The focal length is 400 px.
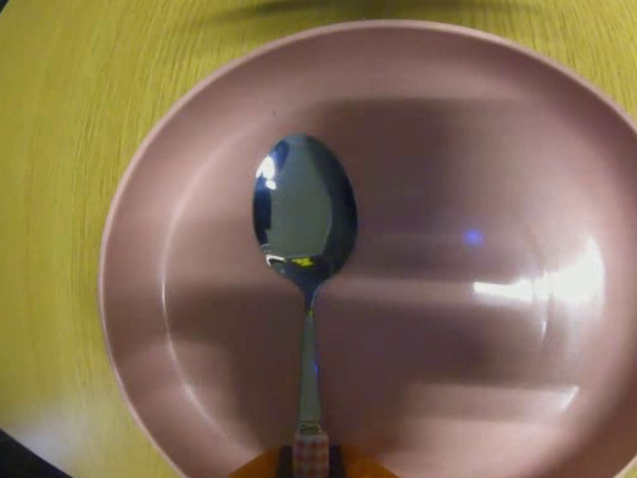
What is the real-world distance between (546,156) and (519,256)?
39 mm

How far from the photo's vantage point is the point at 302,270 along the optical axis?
136 millimetres

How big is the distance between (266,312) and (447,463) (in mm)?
96

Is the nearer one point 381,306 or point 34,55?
point 381,306

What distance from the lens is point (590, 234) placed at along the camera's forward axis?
10.9 cm

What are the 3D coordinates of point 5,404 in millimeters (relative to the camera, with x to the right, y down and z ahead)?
(-257, 139, 222)

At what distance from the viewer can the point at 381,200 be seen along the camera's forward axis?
13.1cm

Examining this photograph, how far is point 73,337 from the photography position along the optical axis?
0.614 ft

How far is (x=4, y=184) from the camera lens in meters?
0.215

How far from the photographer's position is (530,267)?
116 millimetres

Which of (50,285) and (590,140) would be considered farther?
(50,285)

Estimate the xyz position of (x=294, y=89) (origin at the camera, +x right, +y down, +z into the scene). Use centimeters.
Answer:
(-0.8, -6.0, 13.1)

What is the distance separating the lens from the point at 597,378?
104 mm

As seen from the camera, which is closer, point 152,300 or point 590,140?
point 590,140

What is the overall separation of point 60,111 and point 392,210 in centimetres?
20.9

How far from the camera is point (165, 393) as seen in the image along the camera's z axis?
14.0cm

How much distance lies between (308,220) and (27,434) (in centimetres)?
29.4

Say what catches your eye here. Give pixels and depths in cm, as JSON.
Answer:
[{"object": "pink plate", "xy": [501, 429], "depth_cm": 11.6}, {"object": "spoon", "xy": [306, 210], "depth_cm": 13.5}]
